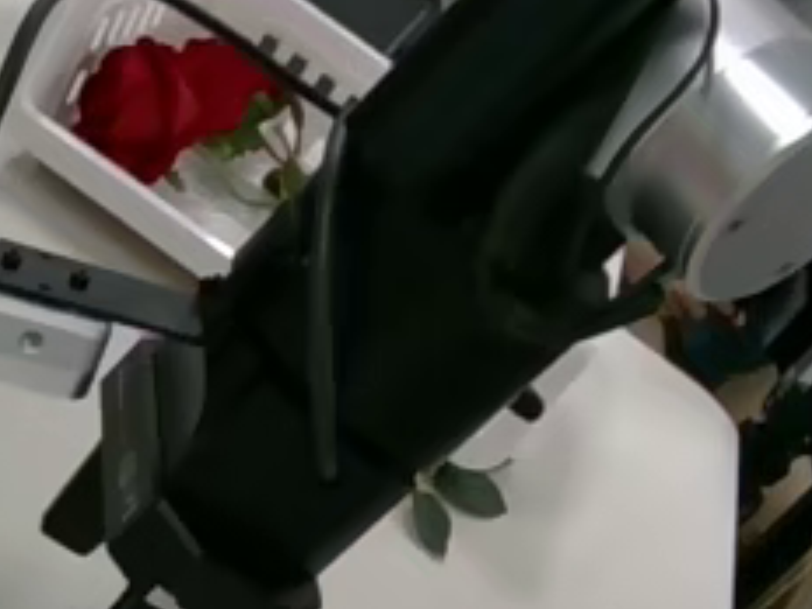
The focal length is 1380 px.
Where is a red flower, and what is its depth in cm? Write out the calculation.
Position in the image: (145, 106)
Opposite edges: (119, 46), (205, 139)
Size in the image = sqrt((205 - 119)^2 + (139 - 46)^2) = 127 px
True size: about 7.8 cm
Depth = focal length * true size / size in the image = 1380 * 7.8 / 127 = 84.8 cm
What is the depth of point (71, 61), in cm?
81.2
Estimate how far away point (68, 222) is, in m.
0.795
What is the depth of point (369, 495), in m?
0.388
